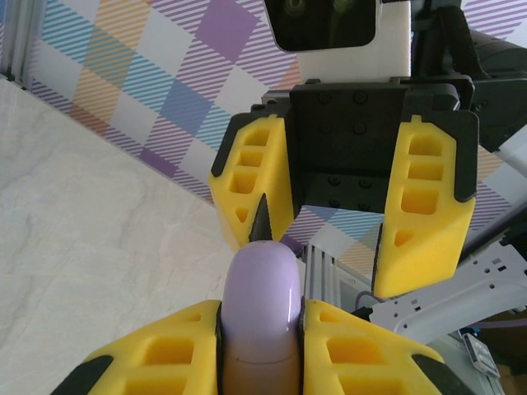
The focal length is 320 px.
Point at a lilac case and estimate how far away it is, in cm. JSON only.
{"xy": [262, 279], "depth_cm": 7.7}
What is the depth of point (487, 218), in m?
0.671
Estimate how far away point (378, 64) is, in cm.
14.8
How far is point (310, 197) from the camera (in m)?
0.184
